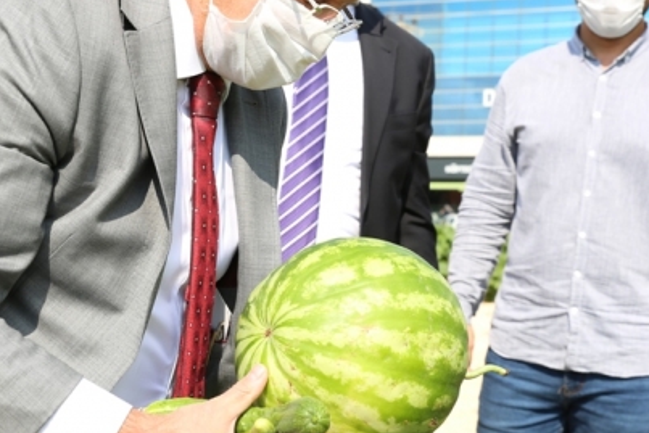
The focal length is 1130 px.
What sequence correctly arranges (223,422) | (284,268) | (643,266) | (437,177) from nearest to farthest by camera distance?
(223,422) → (284,268) → (643,266) → (437,177)

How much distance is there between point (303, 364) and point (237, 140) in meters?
0.62

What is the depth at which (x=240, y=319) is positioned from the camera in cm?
214

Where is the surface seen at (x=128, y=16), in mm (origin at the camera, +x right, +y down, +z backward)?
(-345, -351, -1964)

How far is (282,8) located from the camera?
2.08 m

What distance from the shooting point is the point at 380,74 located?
409 centimetres

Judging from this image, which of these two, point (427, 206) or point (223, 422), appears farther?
point (427, 206)

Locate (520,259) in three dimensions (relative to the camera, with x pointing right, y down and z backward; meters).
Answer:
(0.70, 0.15, -4.09)

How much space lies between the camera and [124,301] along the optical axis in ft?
6.48

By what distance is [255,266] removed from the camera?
229cm

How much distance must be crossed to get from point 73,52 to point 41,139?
162 millimetres

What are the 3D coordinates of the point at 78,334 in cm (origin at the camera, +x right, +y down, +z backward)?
(-42, 20, -194)

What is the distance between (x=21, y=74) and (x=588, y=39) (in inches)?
113

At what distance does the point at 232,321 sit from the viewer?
7.80ft

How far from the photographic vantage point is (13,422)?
1742 millimetres

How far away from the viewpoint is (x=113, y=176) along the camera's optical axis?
6.30 feet

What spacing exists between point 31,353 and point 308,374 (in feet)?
1.46

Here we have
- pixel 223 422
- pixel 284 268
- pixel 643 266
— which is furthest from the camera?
pixel 643 266

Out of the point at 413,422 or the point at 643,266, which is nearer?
the point at 413,422

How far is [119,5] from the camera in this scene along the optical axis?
6.45ft

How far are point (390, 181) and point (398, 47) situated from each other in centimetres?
52

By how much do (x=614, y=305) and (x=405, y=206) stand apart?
0.84 meters

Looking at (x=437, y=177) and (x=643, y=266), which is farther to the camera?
(x=437, y=177)
